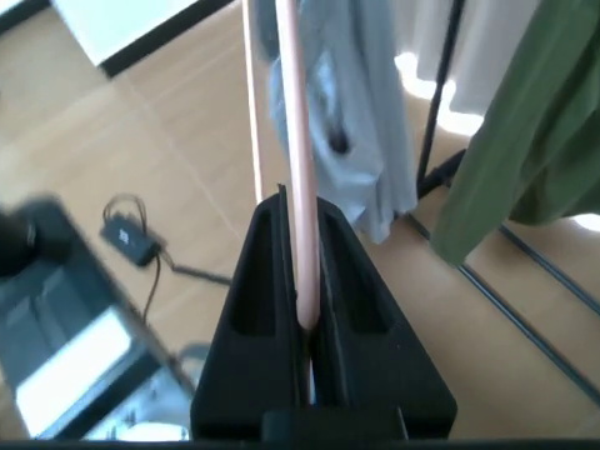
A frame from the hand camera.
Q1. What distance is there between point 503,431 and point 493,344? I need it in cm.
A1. 19.2 cm

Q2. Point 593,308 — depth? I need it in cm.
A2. 100.7 cm

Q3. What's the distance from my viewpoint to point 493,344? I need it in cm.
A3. 102.3 cm

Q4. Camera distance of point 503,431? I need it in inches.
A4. 37.3 in

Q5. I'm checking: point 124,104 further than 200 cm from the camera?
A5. no

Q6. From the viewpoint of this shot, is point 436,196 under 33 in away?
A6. no

